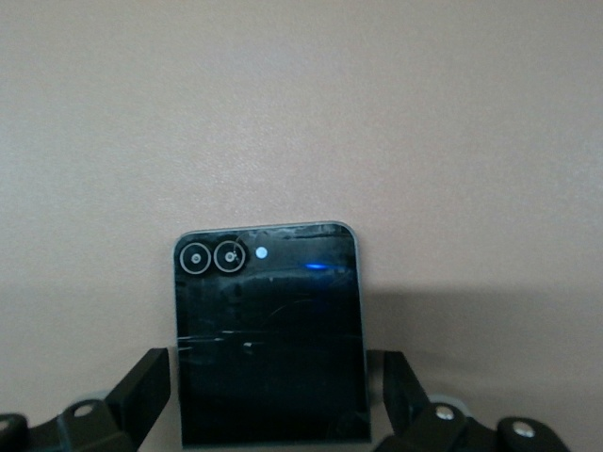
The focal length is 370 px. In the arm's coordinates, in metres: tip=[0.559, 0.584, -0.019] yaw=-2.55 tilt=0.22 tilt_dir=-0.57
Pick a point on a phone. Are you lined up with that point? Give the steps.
Phone: at (273, 358)
Where the gripper would land: (279, 360)
Error right in the image ≈ 0.002 m
Error up in the image ≈ 0.008 m
Image right, in the arm's axes = (cos(yaw), sin(yaw)) = (cos(-2.55), sin(-2.55)) = (-0.830, -0.558)
Image up, in the arm's axes = (-sin(yaw), cos(yaw)) = (0.558, -0.830)
Move = error right × image right + error up × image up = 0.002 × (-0.830, -0.558) + 0.008 × (0.558, -0.830) = (0.003, -0.008) m
Target = tip + move = (0.559, 0.584) + (0.003, -0.008) = (0.562, 0.576) m
Length of the move = √(0.003² + (-0.008)²) = 0.009 m
Lined up (within 0.02 m)? 0.009 < 0.02, so yes
